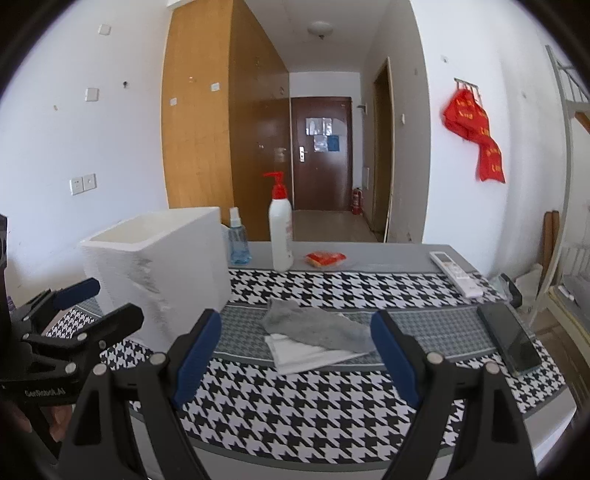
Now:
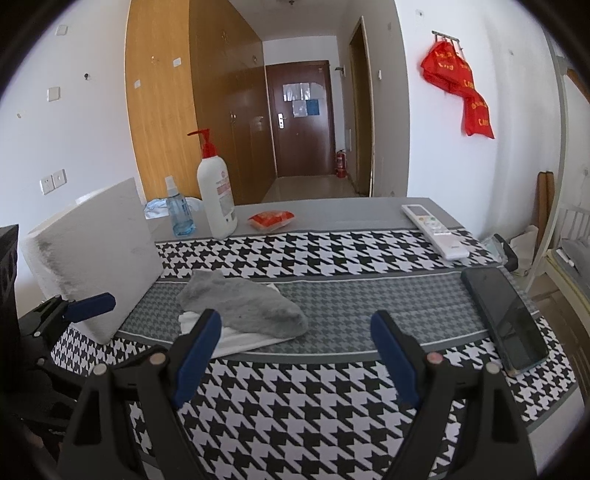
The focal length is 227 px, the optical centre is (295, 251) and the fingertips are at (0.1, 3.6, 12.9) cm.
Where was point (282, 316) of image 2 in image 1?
[359, 337]
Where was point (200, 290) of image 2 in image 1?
[281, 316]
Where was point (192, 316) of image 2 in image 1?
[280, 337]
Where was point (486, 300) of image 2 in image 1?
[496, 328]
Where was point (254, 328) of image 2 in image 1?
[338, 346]
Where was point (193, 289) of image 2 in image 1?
[276, 315]
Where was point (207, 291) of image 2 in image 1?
[287, 317]
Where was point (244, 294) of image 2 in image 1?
[323, 320]
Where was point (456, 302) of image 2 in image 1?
[474, 328]
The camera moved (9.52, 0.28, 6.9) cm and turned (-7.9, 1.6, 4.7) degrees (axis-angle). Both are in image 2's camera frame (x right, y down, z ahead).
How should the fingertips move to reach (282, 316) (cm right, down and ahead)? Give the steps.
In image 1: (359, 337)
Lens distortion: too large to triangulate
Estimated depth ≈ 20.2 cm
Right of the camera ≈ -1.2 cm
Down from the camera ≈ 6.0 cm
From the fingertips = (right, down, depth) - fingertips = (-1.2, 6.0, 20.2) - (0.1, 3.6, 12.9) = (-1.3, 2.4, 7.3) cm
Would the fingertips close on that exact spot? no
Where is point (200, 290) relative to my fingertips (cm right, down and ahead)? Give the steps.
In image 1: (281, 316)
Lens distortion: too large to triangulate
Estimated depth ≈ 26.0 cm
Right of the camera ≈ -11.7 cm
Down from the camera ≈ 4.9 cm
From the fingertips = (right, down, depth) - fingertips = (-11.7, 4.9, 26.0) - (0.1, 3.6, 12.9) = (-11.8, 1.3, 13.1) cm
Would the fingertips close on that exact spot? no
